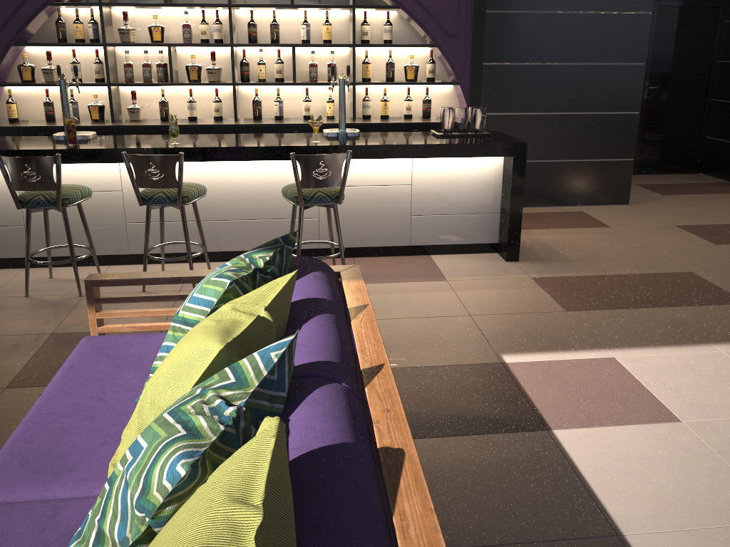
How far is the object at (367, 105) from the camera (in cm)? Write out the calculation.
Edges: (366, 87), (366, 119)
True span ≈ 30.8 cm
Span in pixels = 119 - 87 = 32 px
Focal length ≈ 630 px
Distance from the camera = focal length * true span / span in pixels = 630 * 30.8 / 32 = 606.4 cm
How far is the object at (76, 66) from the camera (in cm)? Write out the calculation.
Edges: (72, 48), (76, 80)
True span ≈ 29.0 cm
Span in pixels = sqrt((76 - 72)^2 + (80 - 48)^2) = 32 px
Distance from the camera = focal length * true span / span in pixels = 630 * 29.0 / 32 = 570.9 cm
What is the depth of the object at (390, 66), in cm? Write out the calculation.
Edges: (390, 50), (390, 82)
True span ≈ 30.4 cm
Span in pixels = 82 - 50 = 32 px
Distance from the camera = focal length * true span / span in pixels = 630 * 30.4 / 32 = 598.5 cm
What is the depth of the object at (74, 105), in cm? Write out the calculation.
Edges: (69, 87), (78, 122)
True span ≈ 32.5 cm
Span in pixels = sqrt((78 - 69)^2 + (122 - 87)^2) = 36 px
Distance from the camera = focal length * true span / span in pixels = 630 * 32.5 / 36 = 568.8 cm
